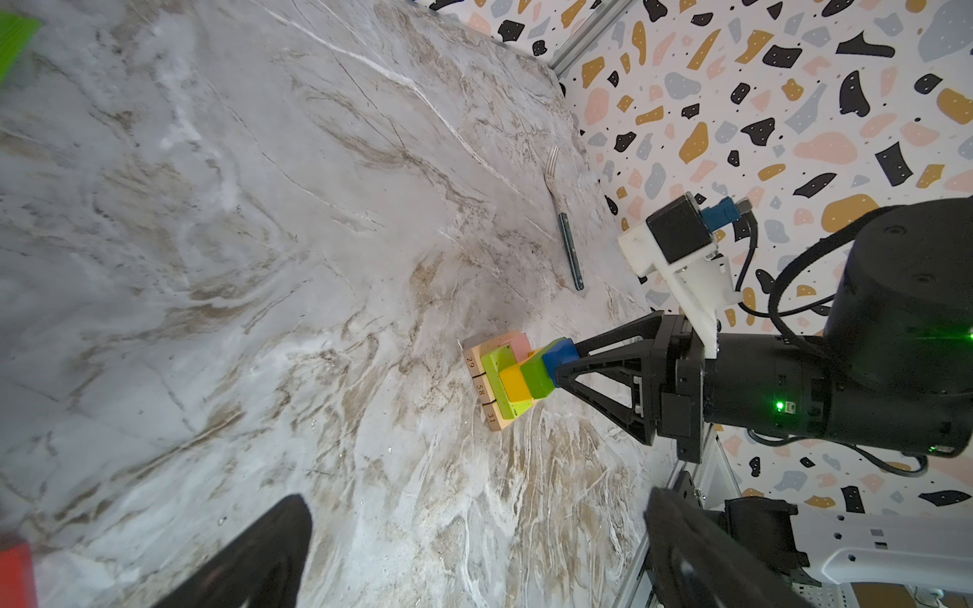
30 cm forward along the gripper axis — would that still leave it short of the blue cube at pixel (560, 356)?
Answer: no
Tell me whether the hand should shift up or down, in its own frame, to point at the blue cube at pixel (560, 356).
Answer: down
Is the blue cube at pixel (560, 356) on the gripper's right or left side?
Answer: right
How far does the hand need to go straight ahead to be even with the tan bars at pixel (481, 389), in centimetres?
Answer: 20.2 cm
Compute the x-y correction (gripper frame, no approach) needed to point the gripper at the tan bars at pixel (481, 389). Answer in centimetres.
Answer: right: 0.4 cm, down: 11.4 cm
